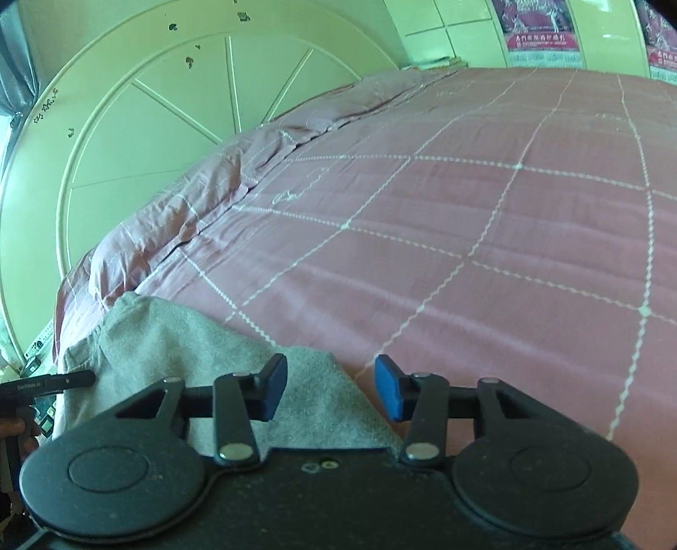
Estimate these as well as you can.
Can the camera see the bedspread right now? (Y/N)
Y.
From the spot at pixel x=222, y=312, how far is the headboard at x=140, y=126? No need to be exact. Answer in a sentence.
The real-world distance between the spot at pixel x=222, y=312 and the headboard at x=140, y=126 is approximately 82 centimetres.
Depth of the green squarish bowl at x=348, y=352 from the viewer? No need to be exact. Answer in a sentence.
I don't see any green squarish bowl in this image.
